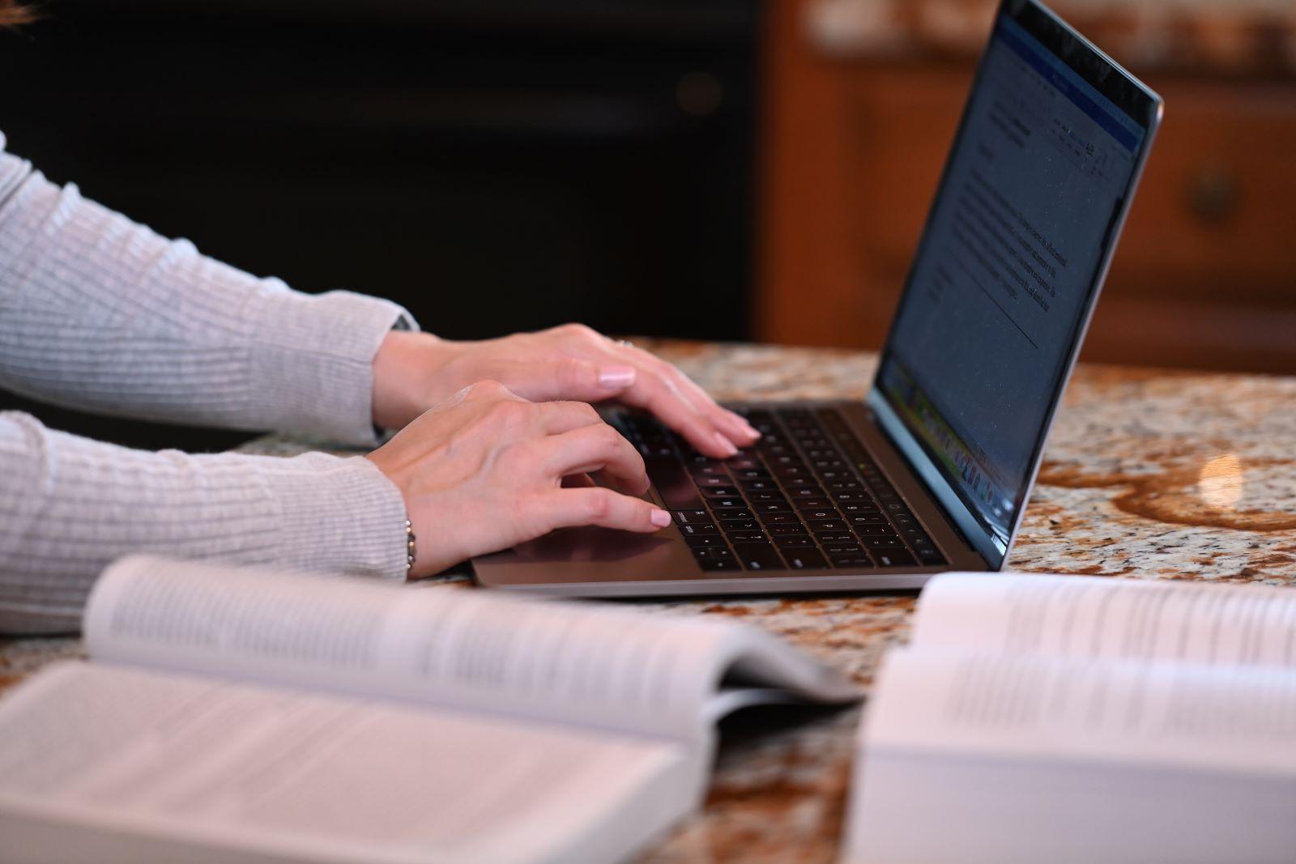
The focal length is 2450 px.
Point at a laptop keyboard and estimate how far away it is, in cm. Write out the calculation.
Position in the image: (783, 496)
Opposite edges: (622, 432), (944, 559)
Size in pixels = √((944 − 622)² + (559 − 432)²) = 346 px
Actual size ≈ 13.6 cm
Depth = focal length × actual size / size in pixels = 2450 × 13.6 / 346 = 96.3 cm
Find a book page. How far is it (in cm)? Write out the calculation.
Position in the image: (432, 645)
Opposite edges: (90, 609), (852, 692)
Size in pixels = √((852 − 90)² + (692 − 609)²) = 767 px
Actual size ≈ 23.4 cm
Depth = focal length × actual size / size in pixels = 2450 × 23.4 / 767 = 74.7 cm
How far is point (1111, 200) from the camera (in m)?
0.86
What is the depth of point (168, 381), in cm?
106.9
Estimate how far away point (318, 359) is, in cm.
105.8
